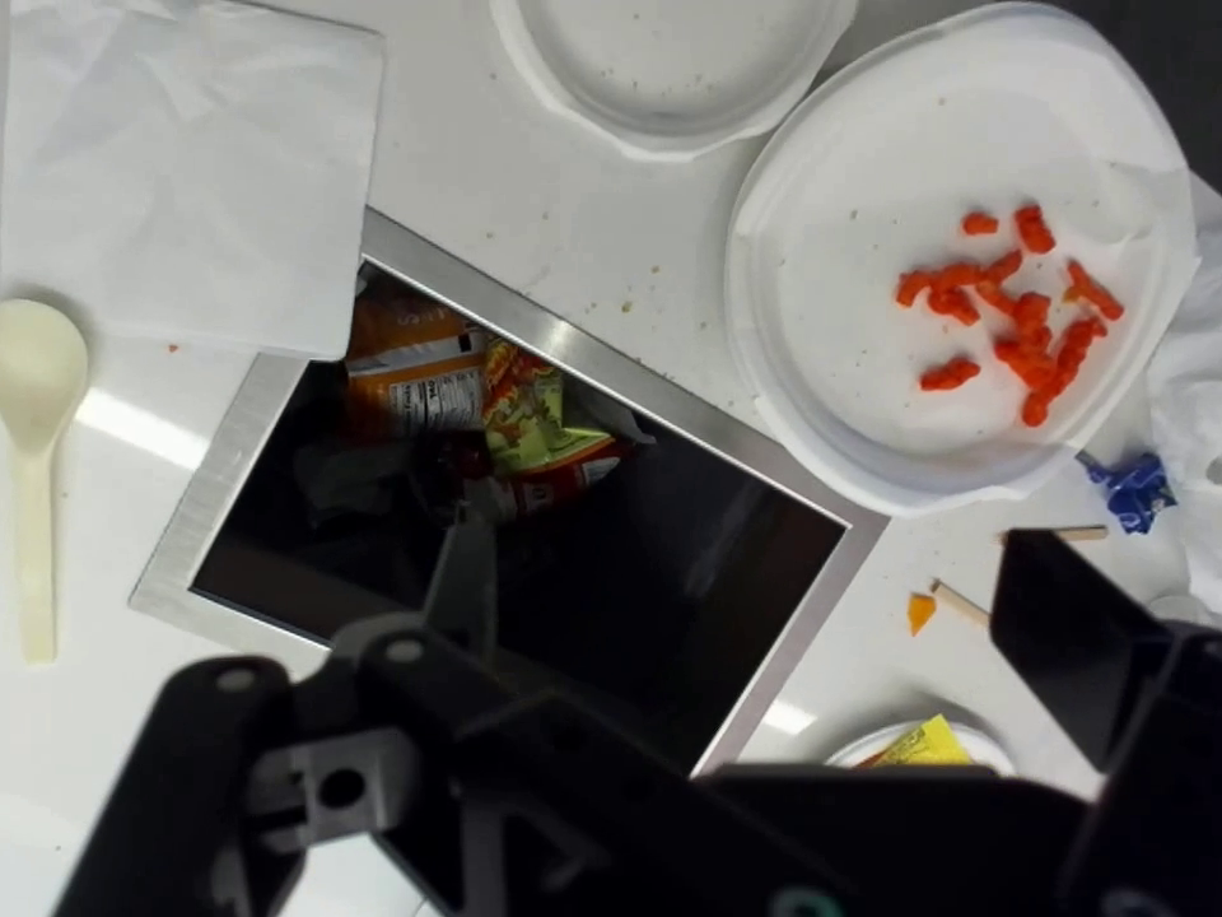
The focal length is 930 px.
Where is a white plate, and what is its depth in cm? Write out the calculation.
Location: (993, 112)
Opposite edges: (779, 437), (1137, 79)
Apparent span = sqrt((1137 - 779)^2 + (437 - 79)^2) = 506 px
Actual span: about 20.7 cm
Distance = focal length * actual span / apparent span = 930 * 20.7 / 506 = 38.0 cm
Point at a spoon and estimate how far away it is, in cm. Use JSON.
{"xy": [31, 345], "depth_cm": 33.5}
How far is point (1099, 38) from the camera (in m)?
0.374
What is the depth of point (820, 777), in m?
0.096
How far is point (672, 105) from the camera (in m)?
0.369
